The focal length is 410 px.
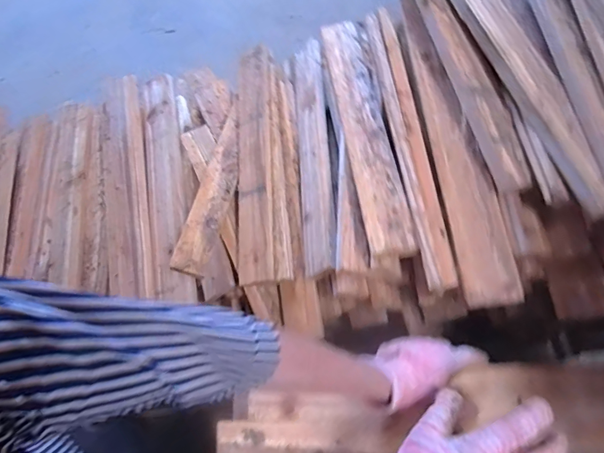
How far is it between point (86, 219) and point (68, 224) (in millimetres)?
40

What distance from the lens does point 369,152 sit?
2.117 ft

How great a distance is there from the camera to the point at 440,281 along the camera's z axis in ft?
1.770

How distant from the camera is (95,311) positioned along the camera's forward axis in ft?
0.779

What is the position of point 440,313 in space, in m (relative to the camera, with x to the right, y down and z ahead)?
(0.212, 0.135, 0.665)

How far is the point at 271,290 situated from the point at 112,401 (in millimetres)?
492

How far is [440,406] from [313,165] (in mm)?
440

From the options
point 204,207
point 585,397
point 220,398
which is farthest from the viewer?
point 204,207

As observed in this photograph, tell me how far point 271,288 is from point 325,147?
26.2 centimetres

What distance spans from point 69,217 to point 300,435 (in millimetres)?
666

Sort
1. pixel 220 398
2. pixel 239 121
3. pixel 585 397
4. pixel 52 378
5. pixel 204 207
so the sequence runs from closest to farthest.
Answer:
pixel 52 378 → pixel 220 398 → pixel 585 397 → pixel 204 207 → pixel 239 121

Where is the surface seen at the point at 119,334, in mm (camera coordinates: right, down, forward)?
(-113, 66, 246)

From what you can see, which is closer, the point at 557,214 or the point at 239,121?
the point at 557,214

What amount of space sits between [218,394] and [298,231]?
392 mm

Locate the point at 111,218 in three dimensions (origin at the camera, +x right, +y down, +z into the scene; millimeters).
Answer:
(-402, -17, 841)

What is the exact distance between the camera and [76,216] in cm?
85.3

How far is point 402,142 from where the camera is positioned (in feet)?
2.054

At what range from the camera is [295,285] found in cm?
70.0

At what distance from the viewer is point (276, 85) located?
2.716 feet

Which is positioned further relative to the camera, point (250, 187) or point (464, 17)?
point (250, 187)

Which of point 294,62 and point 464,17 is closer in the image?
point 464,17

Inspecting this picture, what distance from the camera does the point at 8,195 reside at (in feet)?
2.798

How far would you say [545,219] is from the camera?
57.6 centimetres
